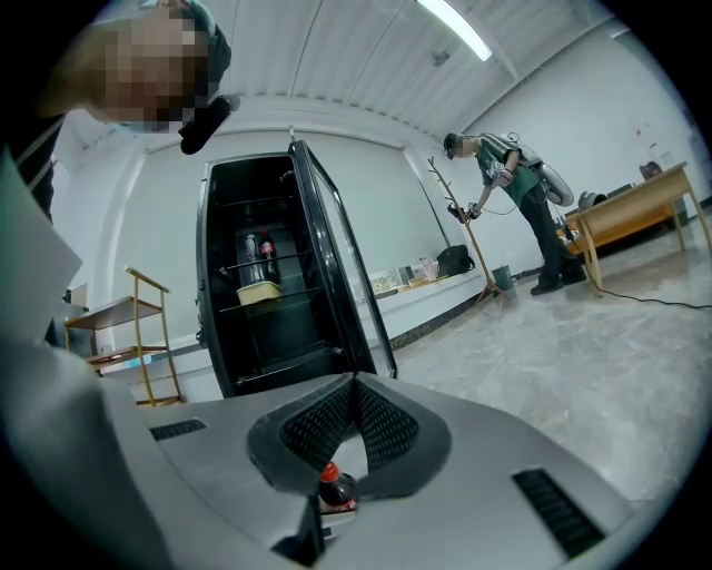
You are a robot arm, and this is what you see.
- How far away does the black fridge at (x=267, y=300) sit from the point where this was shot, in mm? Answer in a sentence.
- The black fridge at (x=267, y=300) lies at roughly 429 mm from the camera.
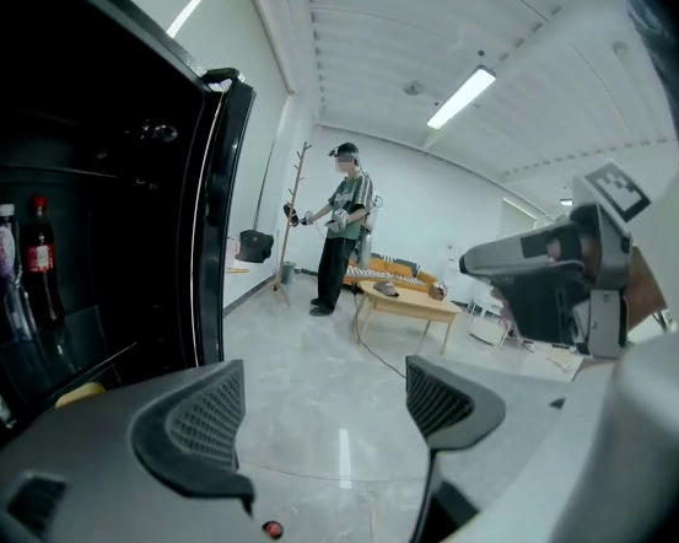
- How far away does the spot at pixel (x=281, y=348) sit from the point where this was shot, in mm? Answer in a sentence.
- The spot at pixel (x=281, y=348) lies at roughly 1208 mm from the camera.
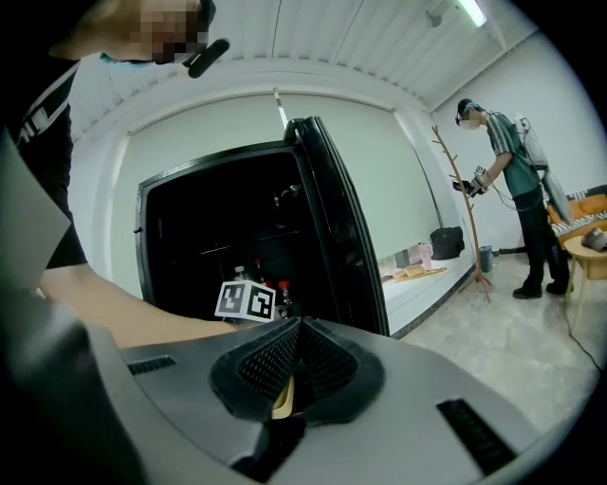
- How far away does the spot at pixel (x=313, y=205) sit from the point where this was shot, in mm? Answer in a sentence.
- The spot at pixel (x=313, y=205) lies at roughly 239 mm from the camera.
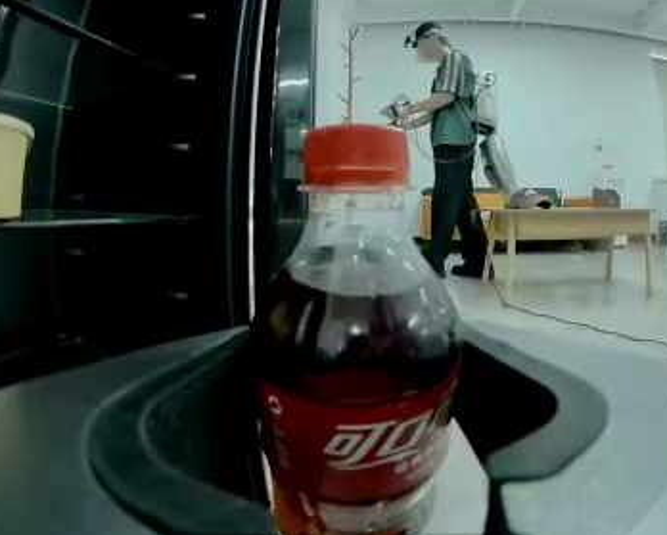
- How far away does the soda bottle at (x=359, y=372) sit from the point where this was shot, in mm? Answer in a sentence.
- The soda bottle at (x=359, y=372) lies at roughly 85 mm from the camera.
